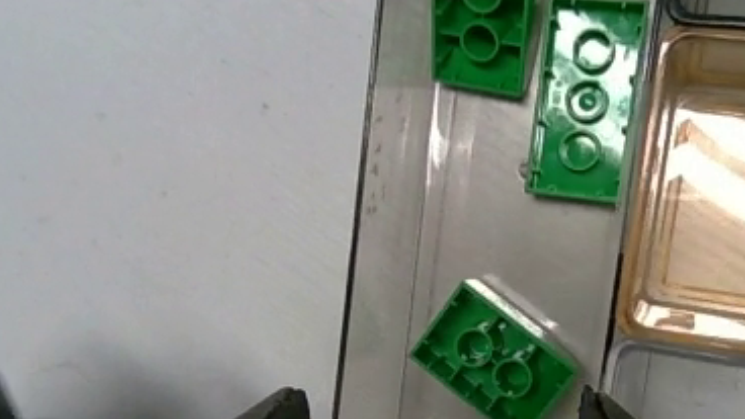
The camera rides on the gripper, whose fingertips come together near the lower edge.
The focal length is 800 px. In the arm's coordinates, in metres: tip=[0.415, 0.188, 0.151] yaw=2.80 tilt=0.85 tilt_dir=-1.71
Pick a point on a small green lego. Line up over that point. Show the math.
Small green lego: at (482, 349)
Spot straight below the gripper: (534, 353)
Offset right in the image ≈ -0.017 m
Offset up in the image ≈ 0.001 m
Image right, in the arm's axes = (cos(yaw), sin(yaw)) = (cos(2.80), sin(2.80)) = (-0.942, 0.335)
Image up, in the arm's axes = (-sin(yaw), cos(yaw)) = (-0.335, -0.942)
Move = offset right * image right + offset up * image up = -0.017 * (-0.942, 0.335) + 0.001 * (-0.335, -0.942) = (0.016, -0.007) m
Goal = tip + move = (0.415, 0.188) + (0.016, -0.007) = (0.431, 0.181) m
Distance to move = sqrt(0.016^2 + (-0.007)^2) = 0.017 m
Lined up already (within 0.02 m)? 0.017 < 0.02, so yes
